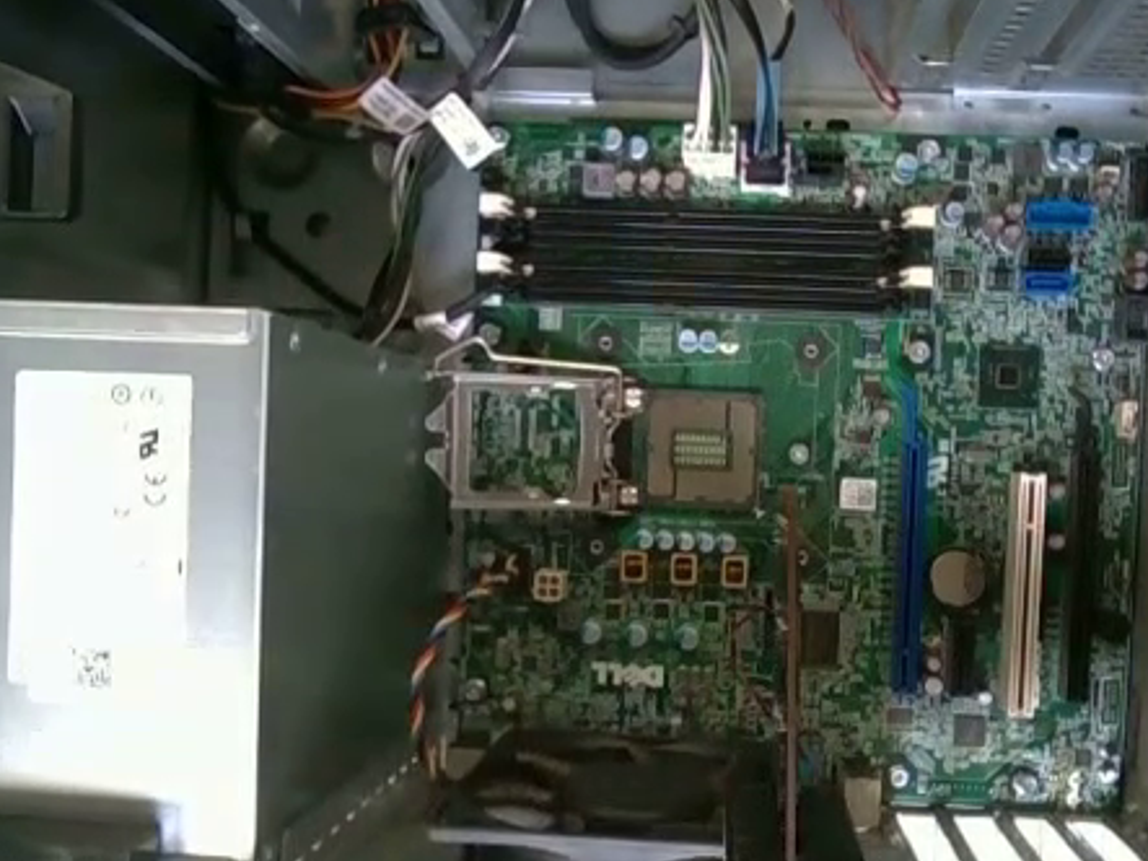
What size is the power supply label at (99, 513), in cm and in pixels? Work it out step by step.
Real size ≈ 7.3 cm
Edge pixels: (96, 686), (103, 375)
Size in the image = sqrt((103 - 96)^2 + (686 - 375)^2) = 311 px
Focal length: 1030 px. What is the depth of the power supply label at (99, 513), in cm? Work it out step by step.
Depth = focal length * real size / size in the image = 1030 * 7.3 / 311 = 24.2 cm
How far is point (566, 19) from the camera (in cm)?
38.1
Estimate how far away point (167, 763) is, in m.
0.238
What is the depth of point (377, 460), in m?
0.308
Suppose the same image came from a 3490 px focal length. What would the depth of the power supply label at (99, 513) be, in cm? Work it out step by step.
Depth = focal length * real size / size in the image = 3490 * 7.3 / 311 = 81.9 cm
